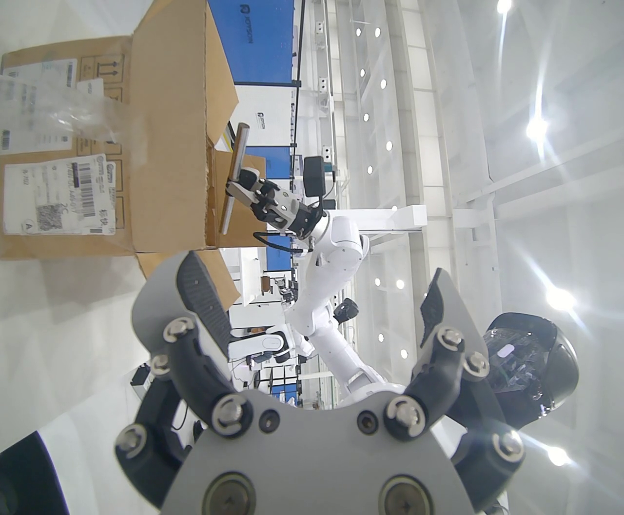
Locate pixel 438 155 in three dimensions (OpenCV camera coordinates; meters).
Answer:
(2.423, -2.087, 4.685)

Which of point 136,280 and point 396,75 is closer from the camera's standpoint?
point 136,280

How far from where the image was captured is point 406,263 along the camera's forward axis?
5305mm

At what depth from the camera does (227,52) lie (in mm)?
2260

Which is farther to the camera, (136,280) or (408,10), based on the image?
(408,10)

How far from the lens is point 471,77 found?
3913 millimetres

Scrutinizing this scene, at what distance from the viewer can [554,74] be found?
2.725 meters

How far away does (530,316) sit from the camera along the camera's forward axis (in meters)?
0.472

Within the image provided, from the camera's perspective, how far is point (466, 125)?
164.98 inches

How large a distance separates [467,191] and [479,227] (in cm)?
73.9

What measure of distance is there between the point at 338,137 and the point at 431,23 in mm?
3139

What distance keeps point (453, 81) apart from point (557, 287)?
13.452 feet

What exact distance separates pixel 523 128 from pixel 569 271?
221.3 cm

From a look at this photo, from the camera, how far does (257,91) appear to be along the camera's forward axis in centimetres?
276.4

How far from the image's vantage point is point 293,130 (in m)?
3.505

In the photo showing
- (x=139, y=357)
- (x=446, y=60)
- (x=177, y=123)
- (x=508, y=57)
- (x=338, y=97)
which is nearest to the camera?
(x=177, y=123)

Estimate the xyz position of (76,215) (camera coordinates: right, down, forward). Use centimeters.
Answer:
(-23.4, -4.0, 21.0)
